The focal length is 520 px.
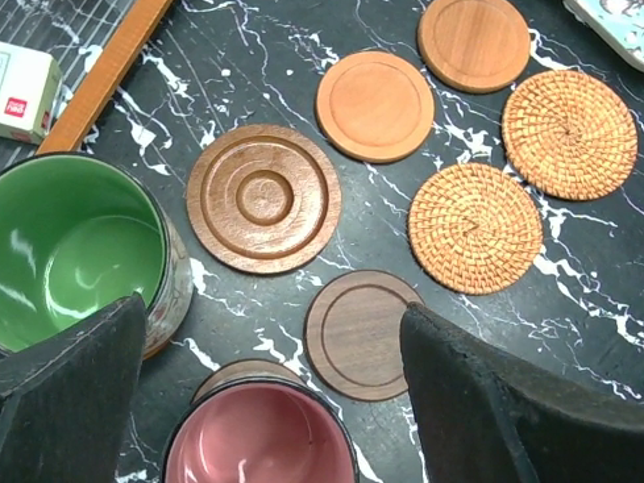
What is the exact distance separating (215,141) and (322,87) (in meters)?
0.092

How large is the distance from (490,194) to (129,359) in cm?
32.1

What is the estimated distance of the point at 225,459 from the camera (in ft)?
1.072

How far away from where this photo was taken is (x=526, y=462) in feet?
0.247

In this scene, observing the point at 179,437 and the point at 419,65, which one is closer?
the point at 179,437

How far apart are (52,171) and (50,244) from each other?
8.0cm

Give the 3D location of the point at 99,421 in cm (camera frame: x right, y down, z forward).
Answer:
(-4.9, 4.0, 10.9)

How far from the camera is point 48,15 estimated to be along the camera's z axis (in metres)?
0.380

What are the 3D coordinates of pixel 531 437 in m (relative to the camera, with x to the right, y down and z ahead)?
(0.029, 0.027, 0.073)

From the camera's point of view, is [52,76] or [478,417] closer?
[478,417]

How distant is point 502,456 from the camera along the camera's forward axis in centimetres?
8.2

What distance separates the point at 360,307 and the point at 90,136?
0.231 meters

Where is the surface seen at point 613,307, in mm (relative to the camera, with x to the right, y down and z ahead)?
(212, 48, 393)

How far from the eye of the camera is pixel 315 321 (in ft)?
1.161

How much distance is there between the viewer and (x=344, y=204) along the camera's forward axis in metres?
0.382

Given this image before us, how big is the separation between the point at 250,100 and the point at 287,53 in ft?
0.163

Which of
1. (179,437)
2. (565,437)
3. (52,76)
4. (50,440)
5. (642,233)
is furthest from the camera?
(642,233)

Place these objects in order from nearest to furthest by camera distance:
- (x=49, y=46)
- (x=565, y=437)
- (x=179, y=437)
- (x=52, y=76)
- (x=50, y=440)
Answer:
(x=565, y=437)
(x=50, y=440)
(x=179, y=437)
(x=52, y=76)
(x=49, y=46)

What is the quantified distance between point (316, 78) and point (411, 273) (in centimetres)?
16.5

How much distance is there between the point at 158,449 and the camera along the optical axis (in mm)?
328

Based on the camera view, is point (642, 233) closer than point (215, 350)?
No

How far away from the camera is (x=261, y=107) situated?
389 millimetres

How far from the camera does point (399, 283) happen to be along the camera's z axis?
367 mm
